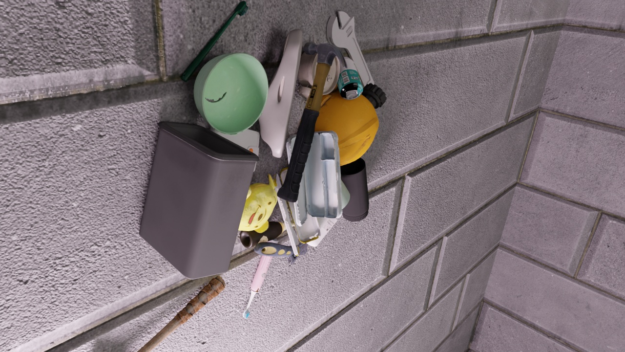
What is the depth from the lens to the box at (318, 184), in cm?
101.2
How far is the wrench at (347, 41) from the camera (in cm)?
112.4
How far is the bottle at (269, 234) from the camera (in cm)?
110.6
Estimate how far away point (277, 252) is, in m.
1.13
